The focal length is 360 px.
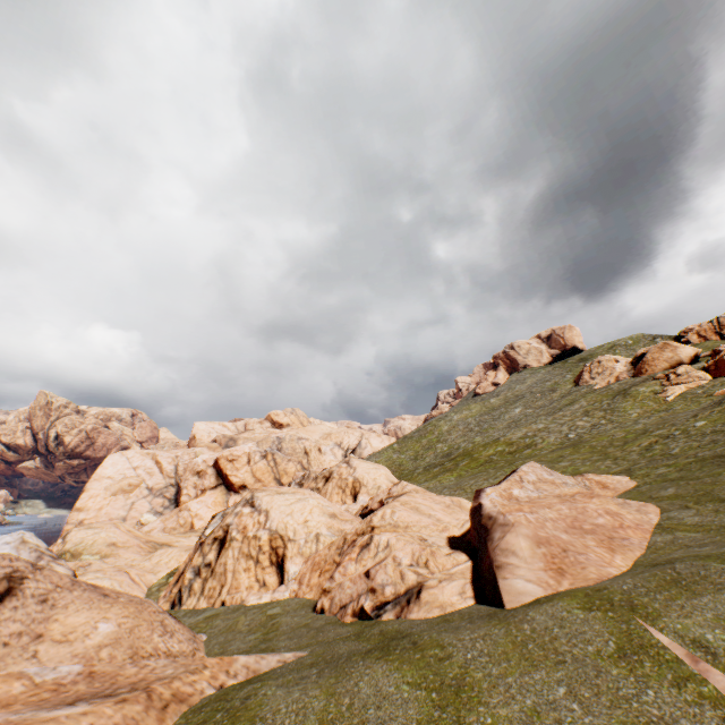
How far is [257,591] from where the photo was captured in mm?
18891

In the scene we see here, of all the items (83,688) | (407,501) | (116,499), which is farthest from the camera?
(116,499)

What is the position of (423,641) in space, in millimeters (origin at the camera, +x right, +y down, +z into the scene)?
(1121, 5167, 6707)

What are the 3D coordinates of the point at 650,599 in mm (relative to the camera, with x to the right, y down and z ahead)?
(4719, 3885, 5934)

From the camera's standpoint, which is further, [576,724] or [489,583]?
[489,583]

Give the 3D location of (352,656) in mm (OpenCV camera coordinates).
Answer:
(-185, 5661, 6980)

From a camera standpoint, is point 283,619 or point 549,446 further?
point 549,446

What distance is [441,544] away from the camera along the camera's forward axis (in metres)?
15.1

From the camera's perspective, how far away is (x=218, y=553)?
72.9 ft

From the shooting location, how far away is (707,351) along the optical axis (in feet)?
214

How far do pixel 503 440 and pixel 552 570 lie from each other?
166 ft

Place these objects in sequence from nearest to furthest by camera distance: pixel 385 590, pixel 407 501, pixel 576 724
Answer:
pixel 576 724 < pixel 385 590 < pixel 407 501

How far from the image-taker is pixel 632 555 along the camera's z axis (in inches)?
376

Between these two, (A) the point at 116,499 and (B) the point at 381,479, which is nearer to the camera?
(B) the point at 381,479

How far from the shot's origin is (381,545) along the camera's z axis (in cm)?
1452

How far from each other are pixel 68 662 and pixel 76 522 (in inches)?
2977

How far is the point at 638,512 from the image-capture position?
41.5 feet

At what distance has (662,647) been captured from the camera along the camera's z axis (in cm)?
491

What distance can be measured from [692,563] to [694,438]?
906 inches

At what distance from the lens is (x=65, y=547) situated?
3356 centimetres

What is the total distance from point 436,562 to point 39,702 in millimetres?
10402

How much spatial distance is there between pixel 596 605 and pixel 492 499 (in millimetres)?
7990

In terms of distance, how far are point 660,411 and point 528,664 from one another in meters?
49.7
